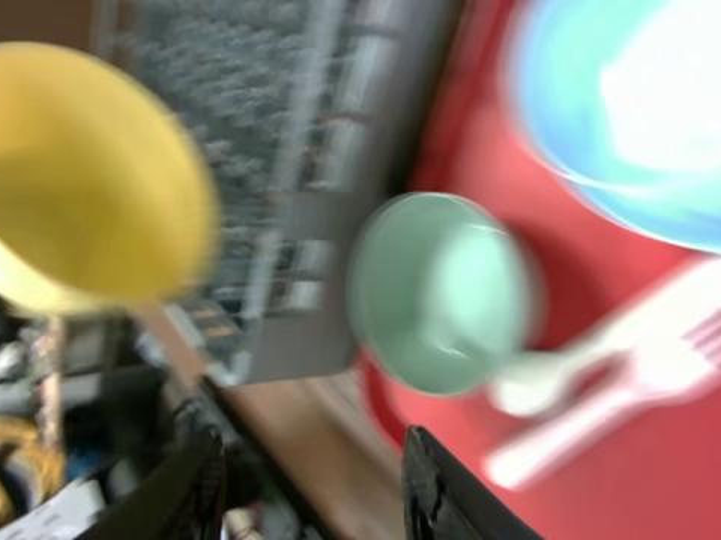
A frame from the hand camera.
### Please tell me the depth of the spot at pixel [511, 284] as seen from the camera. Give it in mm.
It's 301 mm away.

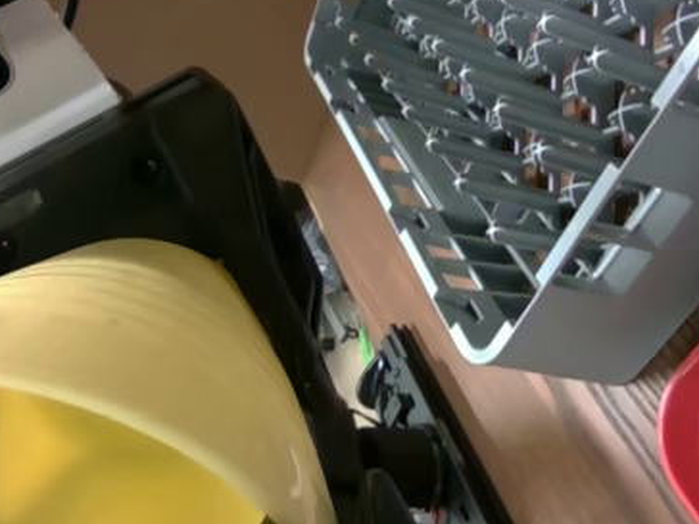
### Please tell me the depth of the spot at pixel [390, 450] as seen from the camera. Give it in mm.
It's 468 mm away.

